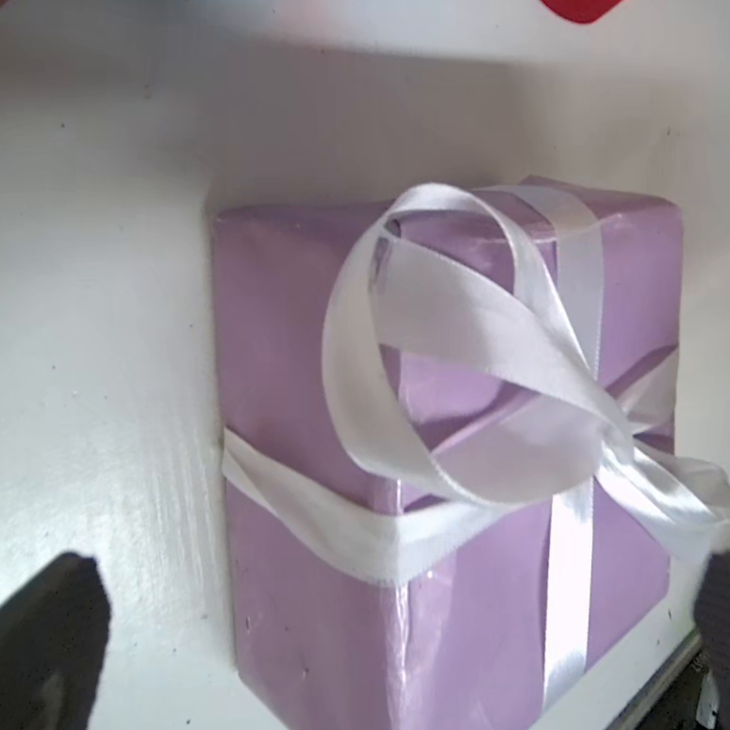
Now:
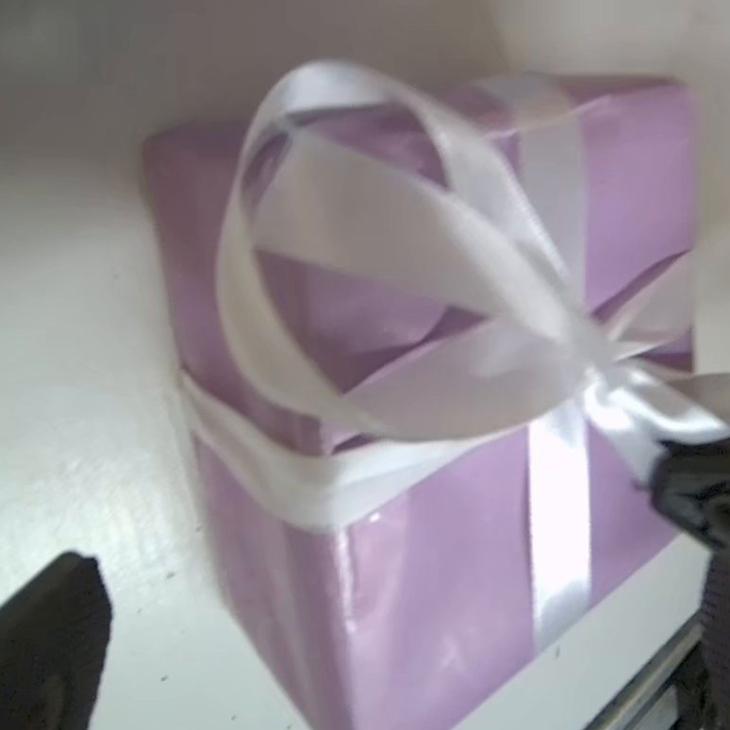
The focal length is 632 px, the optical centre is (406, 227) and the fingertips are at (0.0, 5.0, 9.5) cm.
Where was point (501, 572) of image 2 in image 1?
[520, 633]
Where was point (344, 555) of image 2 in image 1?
[404, 609]
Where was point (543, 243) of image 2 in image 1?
[572, 334]
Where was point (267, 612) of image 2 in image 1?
[300, 666]
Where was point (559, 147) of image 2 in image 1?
[586, 253]
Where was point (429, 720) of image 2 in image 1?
out of view
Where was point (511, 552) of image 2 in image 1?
[530, 614]
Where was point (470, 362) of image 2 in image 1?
[521, 435]
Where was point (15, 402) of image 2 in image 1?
[92, 438]
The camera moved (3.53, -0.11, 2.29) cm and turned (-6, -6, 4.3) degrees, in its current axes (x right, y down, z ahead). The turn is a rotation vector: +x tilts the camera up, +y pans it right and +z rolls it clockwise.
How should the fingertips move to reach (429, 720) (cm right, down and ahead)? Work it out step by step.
Match in image 1: out of view, so can't triangulate
Depth ≈ 14.0 cm
Right of the camera ≈ 0.5 cm
Down from the camera ≈ 10.2 cm
From the fingertips = (right, down, depth) - fingertips = (0.5, 10.2, 14.0) - (0.0, 5.0, 9.5) = (0.5, 5.2, 4.5) cm
Would closing now pinch that exact spot? no
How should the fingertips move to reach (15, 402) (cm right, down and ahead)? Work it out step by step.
Match in image 1: (92, 438)
Lens distortion: small
Without the rotation = (92, 438) rotated by (6, 6, -4.3) degrees = (191, 378)
Parallax in x = 191 - 15 = 176 px
Pixels from centre = 191 - 406 = -215 px
Depth = (focal length × move right - pixels from centre × move ahead) / parallax = (632 × 3.53 - (-215) × 2.29) / 176 = (2230.96 - (-492.35)) / 176 = 2723.31 / 176 = 15.5 cm
Right of the camera ≈ -9.6 cm
Down from the camera ≈ 4.0 cm
From the fingertips = (right, down, depth) - fingertips = (-9.6, 4.0, 15.5) - (0.0, 5.0, 9.5) = (-9.6, -1.0, 6.0) cm
Would closing now pinch that exact spot? no
